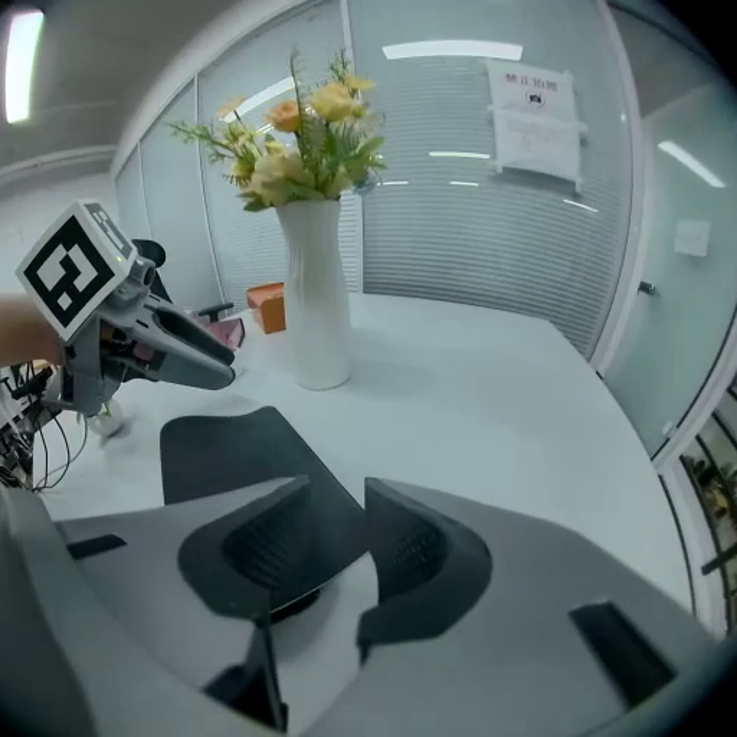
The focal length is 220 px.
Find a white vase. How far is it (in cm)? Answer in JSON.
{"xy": [318, 326], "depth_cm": 26.0}
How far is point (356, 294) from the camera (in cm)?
81.1
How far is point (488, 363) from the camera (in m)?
0.343
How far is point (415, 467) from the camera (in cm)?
19.6
